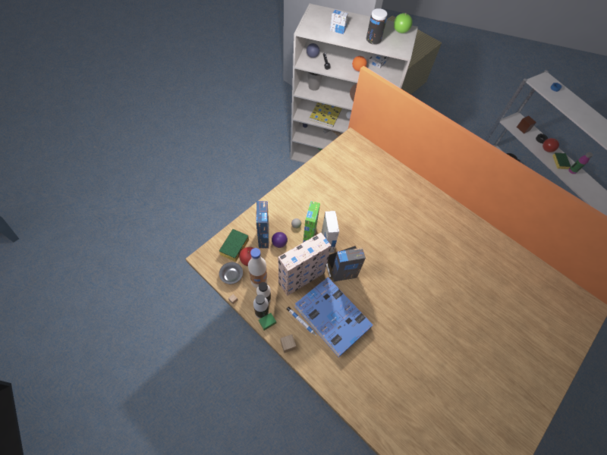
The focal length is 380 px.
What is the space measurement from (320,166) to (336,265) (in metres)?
0.532

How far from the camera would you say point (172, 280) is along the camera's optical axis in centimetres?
204.5

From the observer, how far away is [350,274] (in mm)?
1375

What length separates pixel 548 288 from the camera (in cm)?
144.0

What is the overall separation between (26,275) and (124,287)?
0.520 m

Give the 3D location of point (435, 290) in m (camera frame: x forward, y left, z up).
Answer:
(1.414, -0.484, -0.230)

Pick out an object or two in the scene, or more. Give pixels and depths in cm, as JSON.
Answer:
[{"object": "book", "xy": [333, 316], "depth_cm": 130.9}, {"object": "bottle", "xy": [260, 306], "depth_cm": 123.5}, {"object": "block", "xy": [287, 343], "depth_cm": 124.8}, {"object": "marker", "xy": [300, 321], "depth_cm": 131.7}]

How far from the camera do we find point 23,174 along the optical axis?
233.9 cm

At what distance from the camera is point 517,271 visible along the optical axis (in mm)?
1468

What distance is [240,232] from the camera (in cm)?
145.2

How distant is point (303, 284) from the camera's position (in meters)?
1.385

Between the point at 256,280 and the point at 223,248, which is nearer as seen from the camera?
the point at 256,280

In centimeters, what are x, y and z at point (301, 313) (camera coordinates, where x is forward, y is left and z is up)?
(133.8, 0.7, -30.0)

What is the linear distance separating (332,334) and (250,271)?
34.6cm

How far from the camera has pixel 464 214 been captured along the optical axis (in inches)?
62.62

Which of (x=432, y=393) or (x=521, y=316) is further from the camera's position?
(x=521, y=316)

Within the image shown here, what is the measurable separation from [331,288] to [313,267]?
12.1cm

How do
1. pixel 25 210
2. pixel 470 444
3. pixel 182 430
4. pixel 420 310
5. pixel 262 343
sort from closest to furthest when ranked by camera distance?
pixel 470 444
pixel 420 310
pixel 182 430
pixel 262 343
pixel 25 210
